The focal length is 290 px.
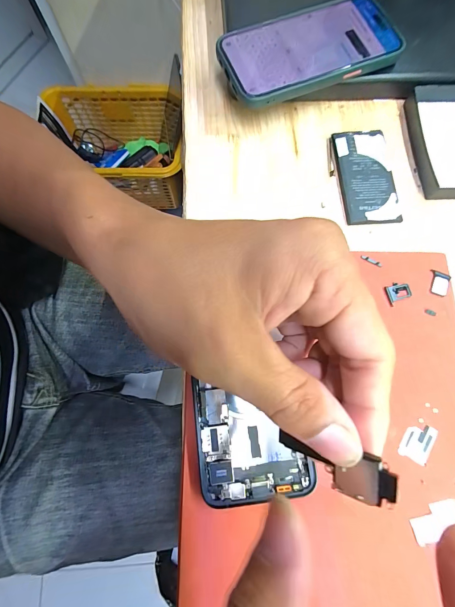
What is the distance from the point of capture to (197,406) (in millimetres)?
192

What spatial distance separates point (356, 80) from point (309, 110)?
0.137ft

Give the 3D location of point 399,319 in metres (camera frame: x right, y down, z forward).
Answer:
(0.125, 0.012, 0.210)

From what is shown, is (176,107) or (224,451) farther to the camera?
(176,107)

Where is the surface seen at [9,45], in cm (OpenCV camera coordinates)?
(-85.9, -101.8, 112.5)

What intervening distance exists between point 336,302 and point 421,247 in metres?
0.179

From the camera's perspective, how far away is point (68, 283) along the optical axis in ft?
1.106

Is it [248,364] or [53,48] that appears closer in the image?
[248,364]

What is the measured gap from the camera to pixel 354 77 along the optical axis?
242 mm

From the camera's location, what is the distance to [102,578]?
751 mm

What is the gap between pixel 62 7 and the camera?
55.8 centimetres

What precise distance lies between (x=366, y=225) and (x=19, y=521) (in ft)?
1.392

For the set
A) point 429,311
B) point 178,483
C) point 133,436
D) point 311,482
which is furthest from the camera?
point 133,436

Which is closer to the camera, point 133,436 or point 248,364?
point 248,364

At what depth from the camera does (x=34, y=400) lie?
0.305 metres

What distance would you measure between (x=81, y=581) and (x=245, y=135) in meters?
1.067

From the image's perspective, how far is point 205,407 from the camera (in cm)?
19.2

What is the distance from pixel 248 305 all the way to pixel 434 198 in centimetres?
23.6

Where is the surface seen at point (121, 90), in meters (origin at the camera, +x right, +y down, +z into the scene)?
(-0.251, -0.507, 0.680)

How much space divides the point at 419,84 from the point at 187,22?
22.9 centimetres

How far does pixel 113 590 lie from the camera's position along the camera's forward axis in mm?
731

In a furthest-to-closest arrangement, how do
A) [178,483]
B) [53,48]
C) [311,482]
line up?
[53,48] > [178,483] > [311,482]

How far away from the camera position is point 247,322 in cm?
9.2
